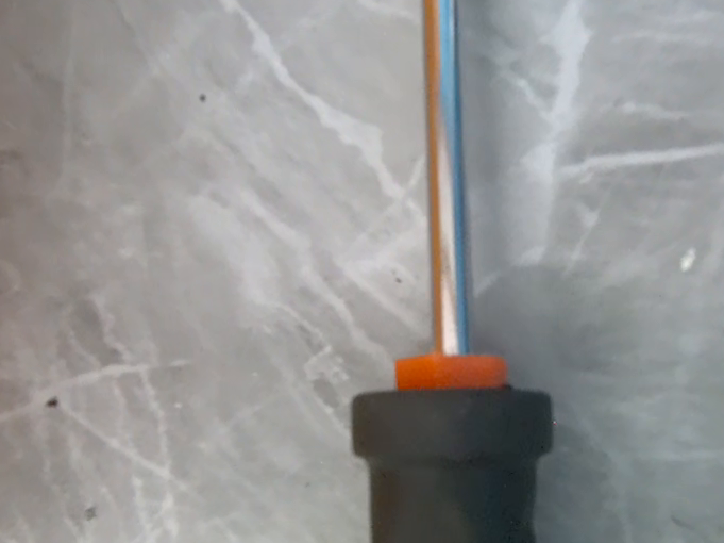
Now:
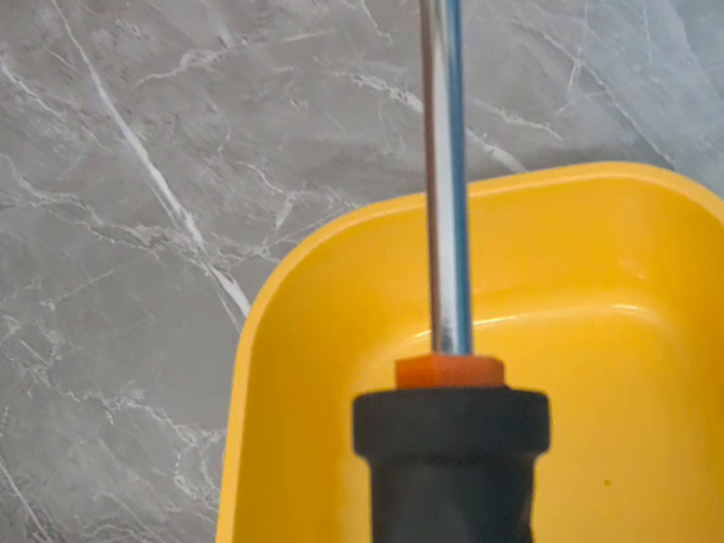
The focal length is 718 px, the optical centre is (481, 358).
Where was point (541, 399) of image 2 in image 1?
moved
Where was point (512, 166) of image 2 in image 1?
out of view
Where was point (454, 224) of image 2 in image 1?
moved
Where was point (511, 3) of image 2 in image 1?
out of view
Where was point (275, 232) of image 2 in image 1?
out of view
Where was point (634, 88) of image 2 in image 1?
out of view
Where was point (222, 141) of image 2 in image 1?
out of view
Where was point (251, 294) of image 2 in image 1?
out of view
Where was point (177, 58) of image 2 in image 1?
out of view
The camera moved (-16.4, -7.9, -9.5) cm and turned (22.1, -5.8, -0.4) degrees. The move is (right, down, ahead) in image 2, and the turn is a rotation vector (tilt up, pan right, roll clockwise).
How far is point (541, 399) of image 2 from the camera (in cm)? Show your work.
Match in image 1: it moved, so can't triangulate
Estimated depth ≈ 8.6 cm
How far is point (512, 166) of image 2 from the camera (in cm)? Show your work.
Match in image 1: out of view, so can't triangulate
Estimated depth ≈ 31.3 cm
